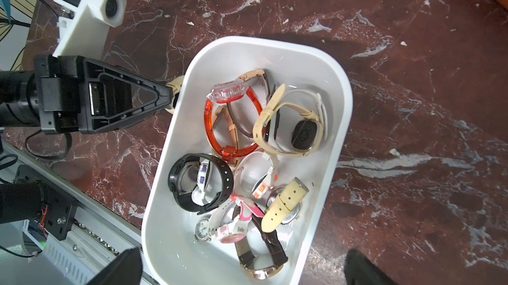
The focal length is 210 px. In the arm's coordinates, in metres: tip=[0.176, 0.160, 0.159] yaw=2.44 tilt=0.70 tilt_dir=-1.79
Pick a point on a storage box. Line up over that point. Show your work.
Storage box: at (317, 53)
Going straight down, the gripper lands at: (280, 218)
Error right in the image ≈ 0.037 m
Error up in the image ≈ 0.128 m
Image right, in the arm's axes = (cos(yaw), sin(yaw)) = (cos(2.44), sin(2.44)) = (-0.764, 0.645)
Image up, in the arm's axes = (-sin(yaw), cos(yaw)) = (-0.645, -0.764)
Move = error right × image right + error up × image up = 0.037 × (-0.764, 0.645) + 0.128 × (-0.645, -0.764) = (-0.111, -0.074) m
Goal = tip + move = (0.176, 0.160) + (-0.111, -0.074) = (0.065, 0.086) m
Distance to move = √((-0.111)² + (-0.074)²) = 0.133 m
Lined up to begin with (within 0.02 m)? 0.133 ≥ 0.02, so no
